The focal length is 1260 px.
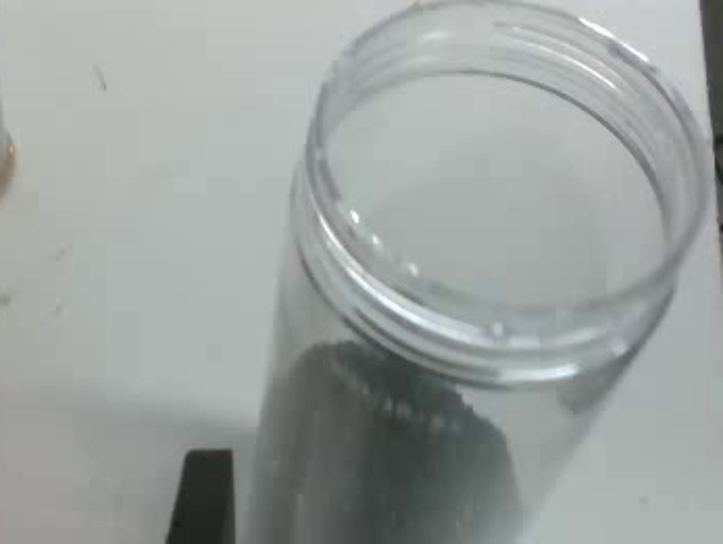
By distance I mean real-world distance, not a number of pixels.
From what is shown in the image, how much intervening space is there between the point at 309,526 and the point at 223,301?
0.444 feet

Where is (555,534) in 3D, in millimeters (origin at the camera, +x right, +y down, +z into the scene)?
(54, 74, 353)

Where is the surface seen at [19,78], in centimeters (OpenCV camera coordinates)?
(-11.4, -6.4, 42.0)

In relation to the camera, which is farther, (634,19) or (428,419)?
(634,19)

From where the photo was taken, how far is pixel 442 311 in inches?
7.21

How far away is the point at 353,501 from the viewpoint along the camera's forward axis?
239 mm

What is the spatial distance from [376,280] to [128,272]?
0.211 meters

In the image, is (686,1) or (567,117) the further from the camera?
(686,1)

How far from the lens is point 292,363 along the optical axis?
0.224 meters

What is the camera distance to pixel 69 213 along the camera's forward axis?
15.47 inches

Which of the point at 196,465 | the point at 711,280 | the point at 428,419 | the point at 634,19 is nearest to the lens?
the point at 196,465

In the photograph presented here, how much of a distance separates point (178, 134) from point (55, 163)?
0.041 meters

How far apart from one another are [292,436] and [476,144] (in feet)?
0.238

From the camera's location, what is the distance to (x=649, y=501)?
363 millimetres

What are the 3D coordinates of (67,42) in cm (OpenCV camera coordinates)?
(-10.0, -7.8, 43.2)

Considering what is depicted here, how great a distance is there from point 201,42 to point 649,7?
0.546 feet

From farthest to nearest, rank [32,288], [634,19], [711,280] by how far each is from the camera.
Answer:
[634,19], [711,280], [32,288]

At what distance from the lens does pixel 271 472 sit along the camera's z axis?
264 mm

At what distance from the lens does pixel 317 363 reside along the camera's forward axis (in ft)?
0.701

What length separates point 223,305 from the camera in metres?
0.382

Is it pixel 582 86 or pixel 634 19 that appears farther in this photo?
pixel 634 19

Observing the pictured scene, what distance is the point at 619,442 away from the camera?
14.66 inches

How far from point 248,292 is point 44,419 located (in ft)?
0.241
